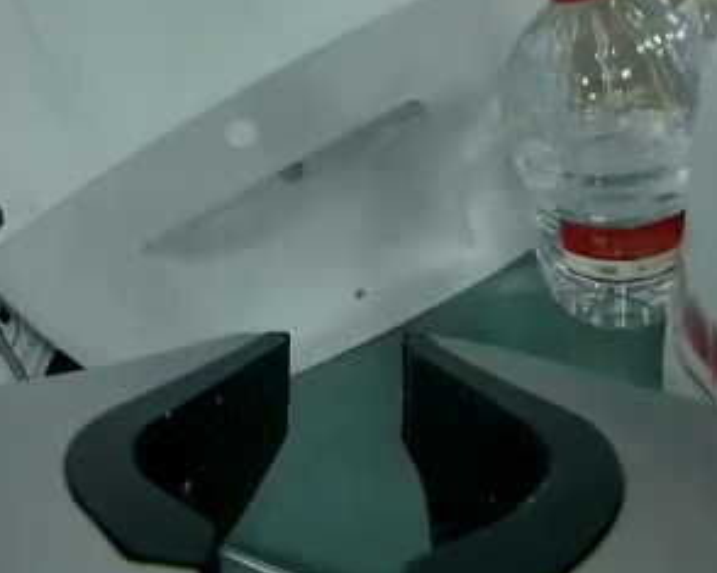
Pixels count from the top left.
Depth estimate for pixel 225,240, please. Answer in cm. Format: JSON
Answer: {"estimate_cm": 49.2}
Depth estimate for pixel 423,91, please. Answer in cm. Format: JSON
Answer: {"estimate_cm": 41.0}
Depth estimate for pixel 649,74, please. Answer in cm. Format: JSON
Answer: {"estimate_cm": 23.5}
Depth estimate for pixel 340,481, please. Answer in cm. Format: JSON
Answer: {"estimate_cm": 57.1}
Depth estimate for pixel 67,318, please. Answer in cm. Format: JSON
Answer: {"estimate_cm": 52.1}
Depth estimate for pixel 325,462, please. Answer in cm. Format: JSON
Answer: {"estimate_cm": 60.1}
